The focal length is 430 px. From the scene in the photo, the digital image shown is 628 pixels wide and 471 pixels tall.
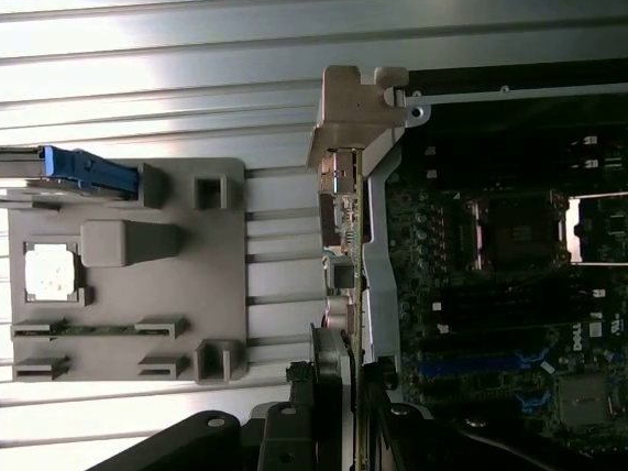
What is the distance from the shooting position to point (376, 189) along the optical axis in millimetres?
257

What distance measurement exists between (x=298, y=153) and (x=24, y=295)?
280mm

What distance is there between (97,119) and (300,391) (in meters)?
0.377

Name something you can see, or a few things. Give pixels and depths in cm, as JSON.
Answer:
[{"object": "gpu", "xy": [337, 364], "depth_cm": 14.5}]

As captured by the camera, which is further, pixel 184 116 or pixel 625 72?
pixel 184 116

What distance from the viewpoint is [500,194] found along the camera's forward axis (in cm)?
39.3

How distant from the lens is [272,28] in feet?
1.337

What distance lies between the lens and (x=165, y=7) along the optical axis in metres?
0.406

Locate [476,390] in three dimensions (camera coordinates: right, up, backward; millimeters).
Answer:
(151, -143, -396)

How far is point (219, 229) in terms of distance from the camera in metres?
0.402

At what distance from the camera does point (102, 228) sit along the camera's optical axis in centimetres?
26.0

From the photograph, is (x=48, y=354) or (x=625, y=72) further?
(x=48, y=354)

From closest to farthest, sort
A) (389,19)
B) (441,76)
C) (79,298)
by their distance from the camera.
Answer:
(441,76), (79,298), (389,19)

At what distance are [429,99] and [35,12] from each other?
386mm

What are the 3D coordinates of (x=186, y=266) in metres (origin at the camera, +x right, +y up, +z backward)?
(-0.119, -0.029, -0.401)

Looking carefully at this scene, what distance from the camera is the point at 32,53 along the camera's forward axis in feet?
1.327

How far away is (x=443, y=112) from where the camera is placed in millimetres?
259

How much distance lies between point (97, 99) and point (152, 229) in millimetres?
167
